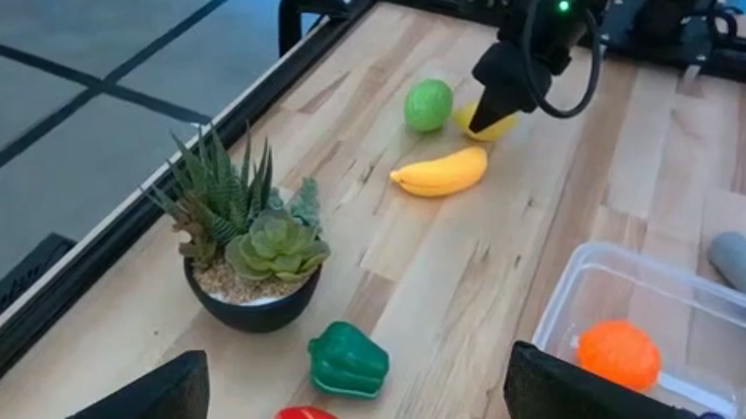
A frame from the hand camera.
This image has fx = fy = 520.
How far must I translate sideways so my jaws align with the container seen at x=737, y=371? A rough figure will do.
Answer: right 31 cm
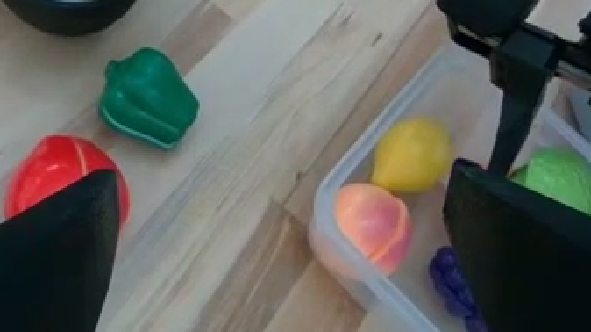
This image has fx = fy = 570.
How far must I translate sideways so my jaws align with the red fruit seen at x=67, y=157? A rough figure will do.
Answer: left 9 cm
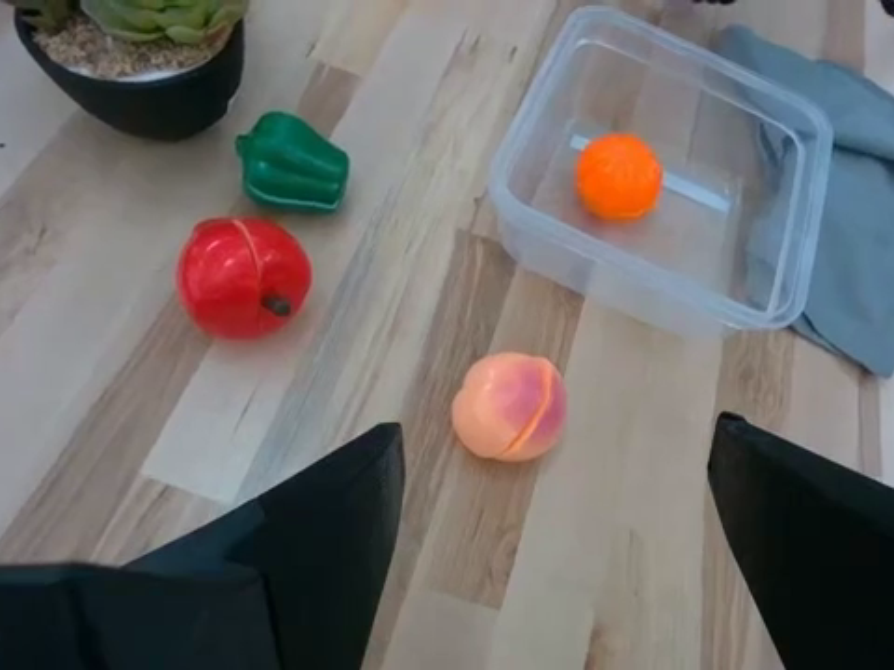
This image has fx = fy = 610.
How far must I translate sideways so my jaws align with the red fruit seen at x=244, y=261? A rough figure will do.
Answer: left 12 cm
